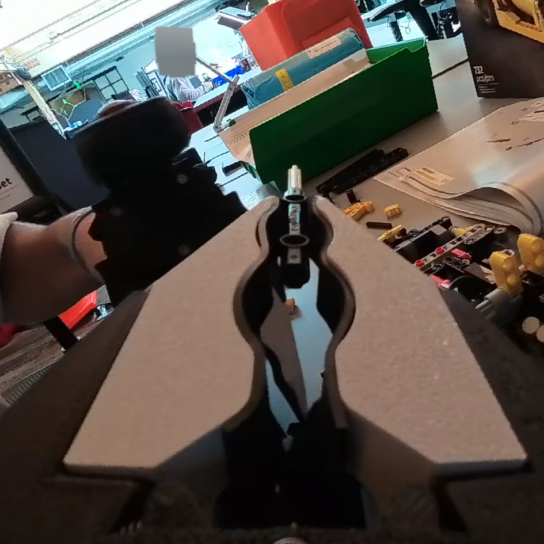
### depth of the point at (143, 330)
roughly 0.088 meters

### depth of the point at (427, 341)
roughly 0.082 meters

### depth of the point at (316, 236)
roughly 0.124 meters

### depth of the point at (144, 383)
roughly 0.078 meters

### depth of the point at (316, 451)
roughly 0.241 meters

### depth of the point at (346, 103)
roughly 0.613 meters

